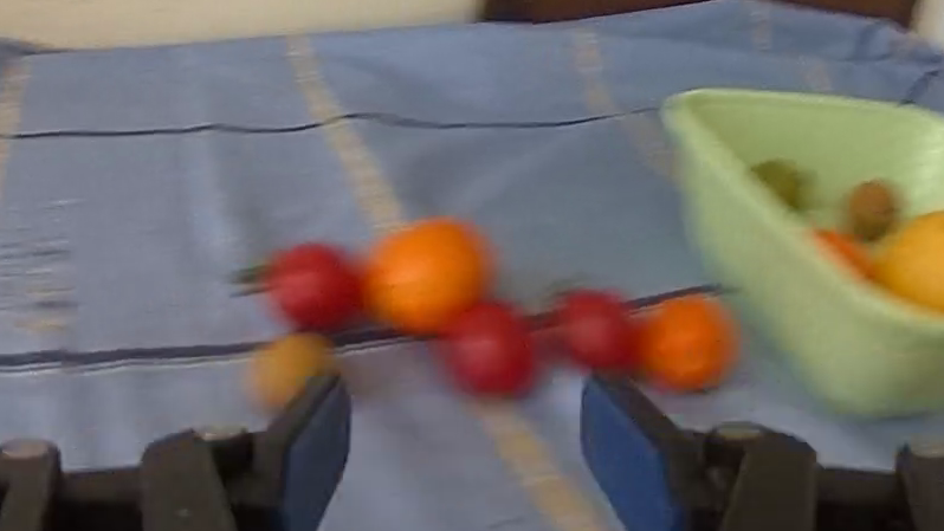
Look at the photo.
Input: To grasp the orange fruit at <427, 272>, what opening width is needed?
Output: 1.6 inches
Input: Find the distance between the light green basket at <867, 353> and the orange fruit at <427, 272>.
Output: 5.4 inches
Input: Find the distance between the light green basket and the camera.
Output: 9.8 inches
